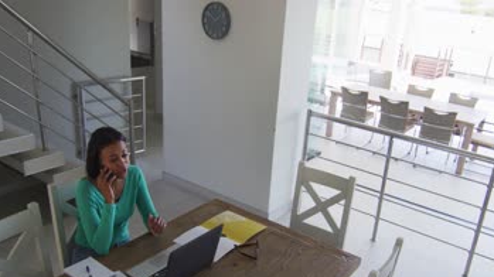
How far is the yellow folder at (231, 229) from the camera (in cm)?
233.2
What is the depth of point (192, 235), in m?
2.215
